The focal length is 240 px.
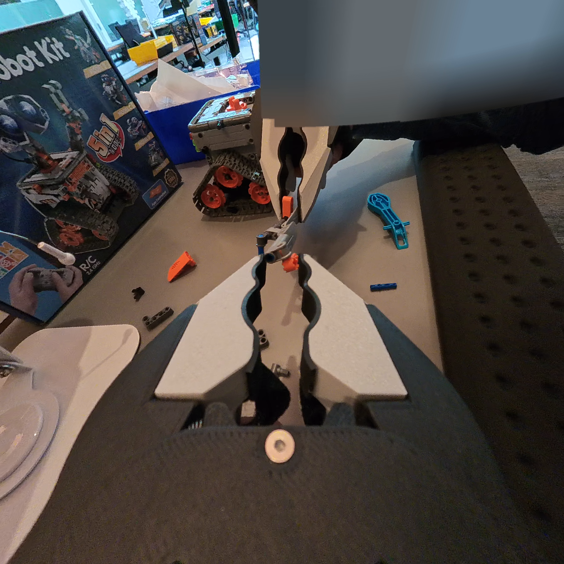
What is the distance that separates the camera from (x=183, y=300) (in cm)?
27.6

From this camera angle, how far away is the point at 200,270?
0.301 metres

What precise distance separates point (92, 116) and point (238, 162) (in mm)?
201

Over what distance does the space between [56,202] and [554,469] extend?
488 mm

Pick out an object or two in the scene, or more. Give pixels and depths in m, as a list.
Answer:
- tracked robot model (232, 171): 0.320 m
- kit box (76, 152): 0.299 m
- black perforated mat (488, 305): 0.182 m

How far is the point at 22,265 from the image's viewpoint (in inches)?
10.55

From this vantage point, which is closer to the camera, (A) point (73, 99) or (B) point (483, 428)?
(B) point (483, 428)

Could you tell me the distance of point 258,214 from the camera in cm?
34.9

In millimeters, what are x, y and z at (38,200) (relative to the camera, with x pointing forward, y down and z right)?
(273, -94, -281)

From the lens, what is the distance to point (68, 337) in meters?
0.271

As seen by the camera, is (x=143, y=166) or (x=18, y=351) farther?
(x=143, y=166)

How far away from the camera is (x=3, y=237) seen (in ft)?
0.827

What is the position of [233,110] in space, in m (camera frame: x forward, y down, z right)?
(0.292, -0.211, -0.059)

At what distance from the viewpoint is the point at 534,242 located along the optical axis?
0.677 feet

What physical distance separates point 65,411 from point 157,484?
0.259m

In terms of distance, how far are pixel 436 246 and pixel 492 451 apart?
16.9 cm

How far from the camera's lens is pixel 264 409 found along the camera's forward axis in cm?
19.5
